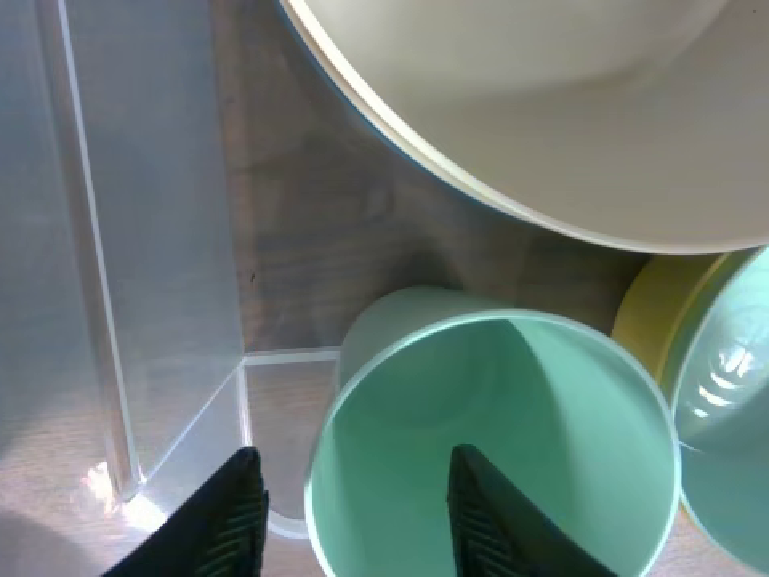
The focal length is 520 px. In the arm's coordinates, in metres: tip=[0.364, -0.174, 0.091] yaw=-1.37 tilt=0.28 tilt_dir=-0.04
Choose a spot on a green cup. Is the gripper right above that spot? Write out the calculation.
Green cup: at (473, 371)
Where the gripper would land: (341, 335)
Offset right in the image: about 0.047 m
Offset up in the image: about -0.013 m
Image right, in the arm's axes = (cos(yaw), sin(yaw)) = (cos(-1.37), sin(-1.37)) = (0.199, -0.980)
Image up, in the arm's axes = (-sin(yaw), cos(yaw)) = (0.980, 0.199)
Move = offset right * image right + offset up * image up = 0.047 * (0.199, -0.980) + (-0.013) * (0.980, 0.199) = (-0.003, -0.049) m
Target = tip + move = (0.364, -0.174) + (-0.003, -0.049) = (0.361, -0.223) m
Length of the move = sqrt((-0.003)^2 + (-0.049)^2) = 0.049 m
Lined up (within 0.02 m)? 0.049 >= 0.02, so no
